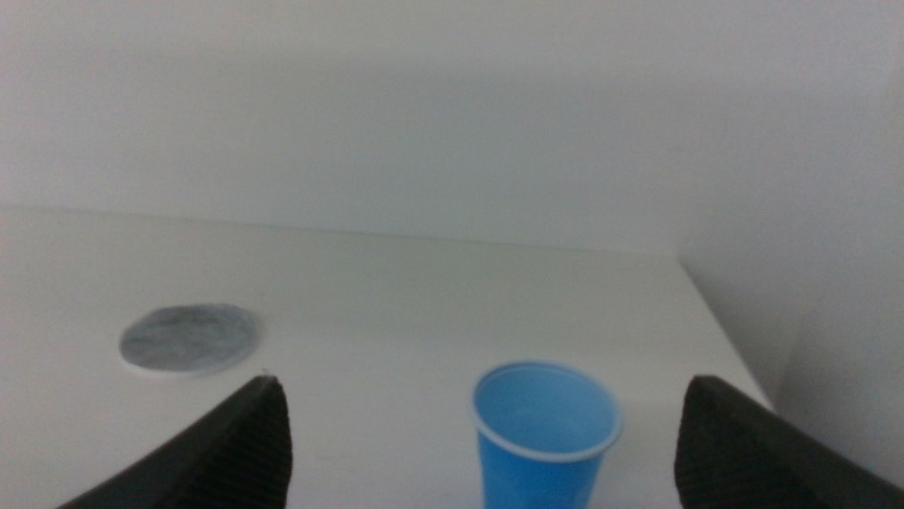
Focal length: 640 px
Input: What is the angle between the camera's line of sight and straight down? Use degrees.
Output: 66
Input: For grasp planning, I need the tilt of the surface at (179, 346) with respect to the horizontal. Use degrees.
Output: 2
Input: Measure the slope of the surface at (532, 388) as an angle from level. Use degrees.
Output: 83
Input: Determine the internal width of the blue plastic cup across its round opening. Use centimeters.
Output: 6
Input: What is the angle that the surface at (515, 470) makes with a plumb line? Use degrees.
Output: 12
